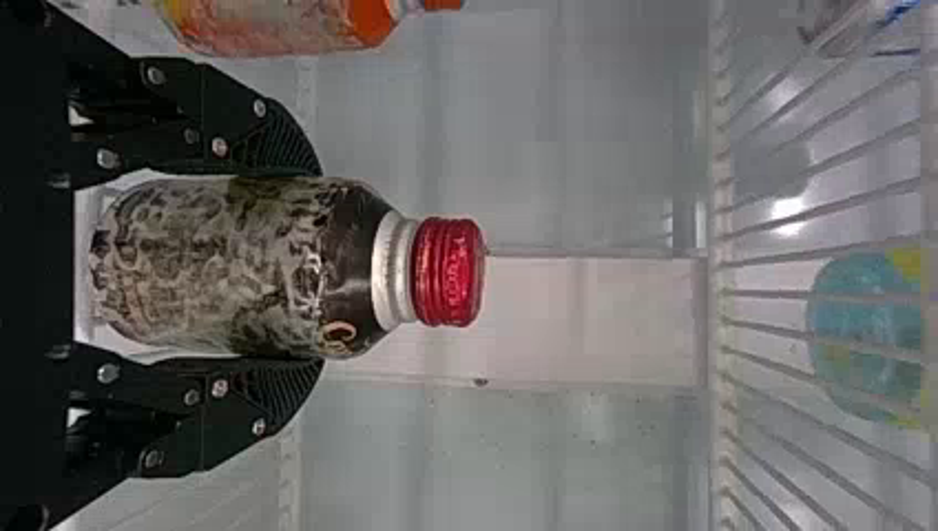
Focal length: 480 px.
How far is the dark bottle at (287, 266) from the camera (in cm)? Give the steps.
Real size ≈ 5.7 cm
Edges: (287, 180), (287, 357)
Apparent size = 357 − 180 = 177 px
Distance = focal length × real size / apparent size = 480 × 5.7 / 177 = 15.5 cm
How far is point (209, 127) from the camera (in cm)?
12.4
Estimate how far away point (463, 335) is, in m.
0.335
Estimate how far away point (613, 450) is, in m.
0.321
